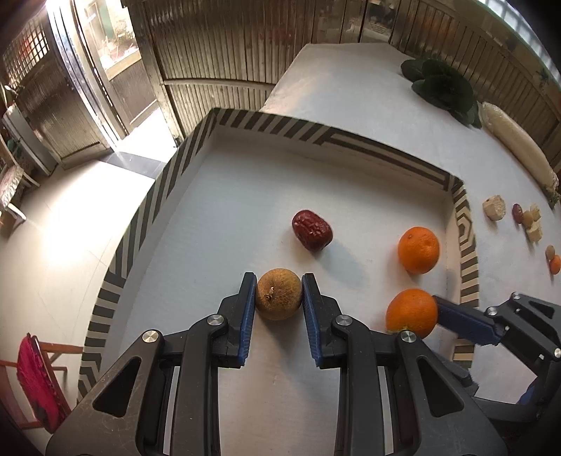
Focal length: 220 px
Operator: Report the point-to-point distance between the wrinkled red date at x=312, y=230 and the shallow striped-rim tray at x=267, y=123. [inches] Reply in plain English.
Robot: The vector from the wrinkled red date at x=312, y=230 to the shallow striped-rim tray at x=267, y=123 has a length of 4 inches.
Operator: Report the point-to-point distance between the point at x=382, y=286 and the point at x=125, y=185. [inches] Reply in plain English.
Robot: The vector from the point at x=382, y=286 to the point at x=125, y=185 has a length of 59 inches.
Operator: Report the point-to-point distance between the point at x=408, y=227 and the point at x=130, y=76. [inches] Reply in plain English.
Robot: The vector from the point at x=408, y=227 to the point at x=130, y=76 has a length of 77 inches.
